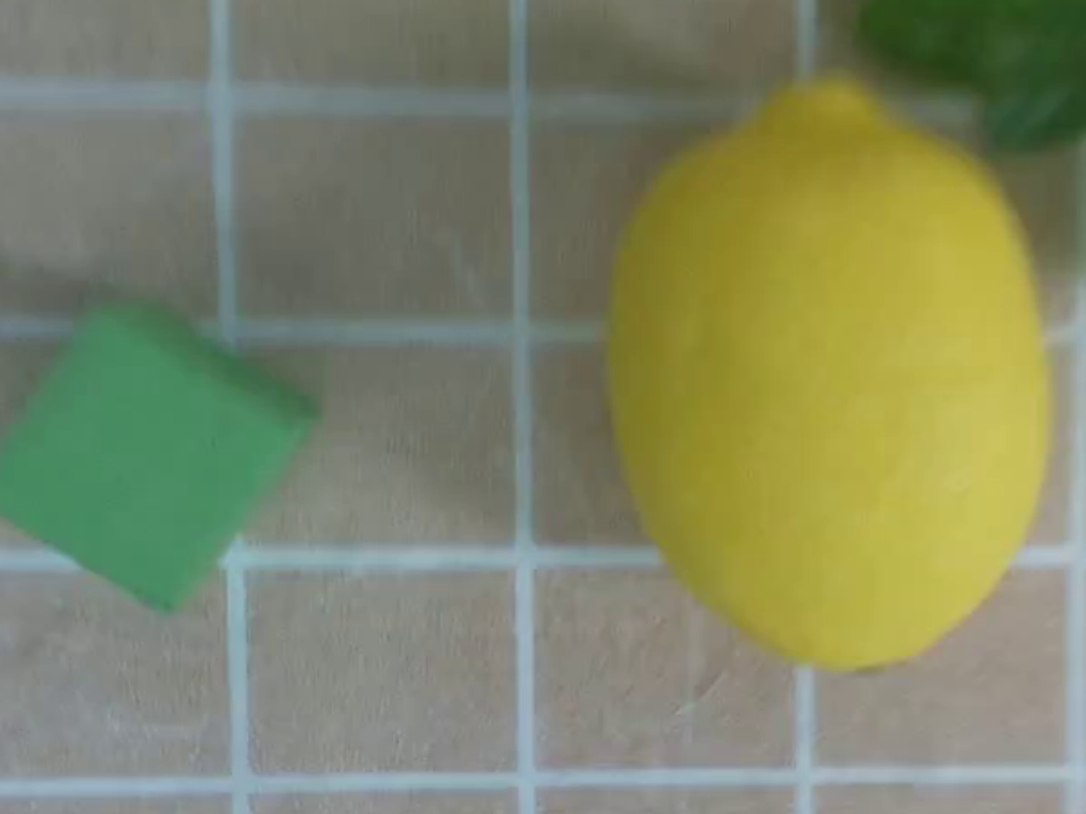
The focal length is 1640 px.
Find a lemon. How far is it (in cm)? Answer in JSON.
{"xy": [833, 392], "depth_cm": 22.4}
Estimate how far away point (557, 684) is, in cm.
28.6
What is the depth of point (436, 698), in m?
0.28
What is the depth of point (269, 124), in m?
0.28
